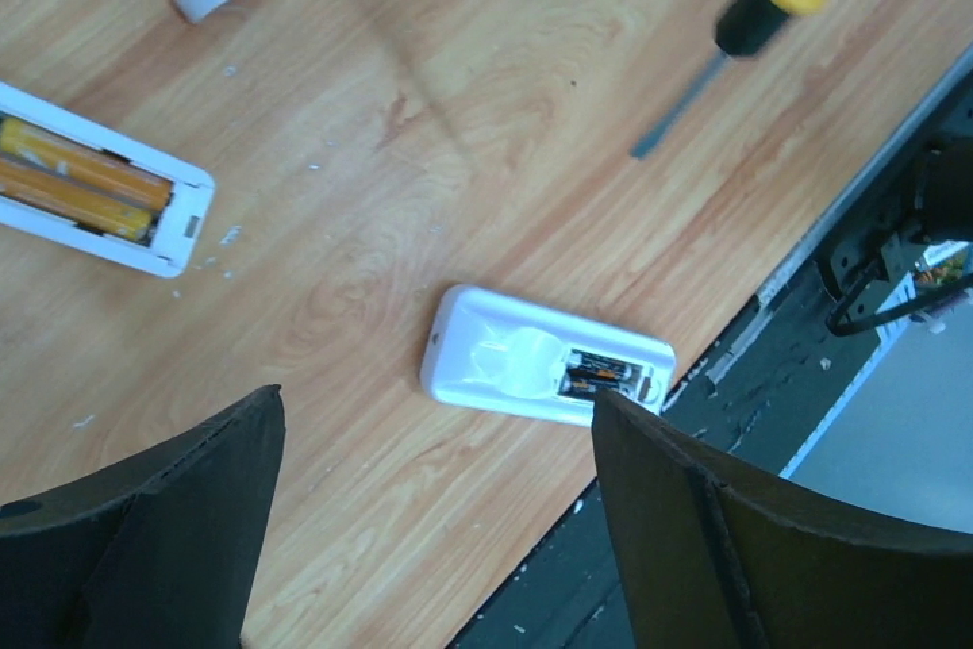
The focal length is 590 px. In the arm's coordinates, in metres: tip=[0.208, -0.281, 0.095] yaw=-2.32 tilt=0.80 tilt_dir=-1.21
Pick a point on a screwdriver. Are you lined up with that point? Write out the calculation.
Screwdriver: pixel (737, 39)
Spot straight below the gripper: (342, 333)
Gap right in the image ≈ 0.064 m
Gap up in the image ≈ 0.088 m
Image right, in the arm's axes = (cos(yaw), sin(yaw)) = (cos(-2.32), sin(-2.32)) = (-0.681, -0.732)
Image up, in the arm's axes = (-sin(yaw), cos(yaw)) = (0.732, -0.681)
Move = gap right × image right + gap up × image up = 0.064 × (-0.681, -0.732) + 0.088 × (0.732, -0.681) = (0.021, -0.107) m
Target = tip + move = (0.208, -0.281) + (0.021, -0.107) = (0.229, -0.388) m
Distance to move = √(0.021² + (-0.107)²) = 0.109 m
Lined up (within 0.02 m)? 0.109 ≥ 0.02, so no
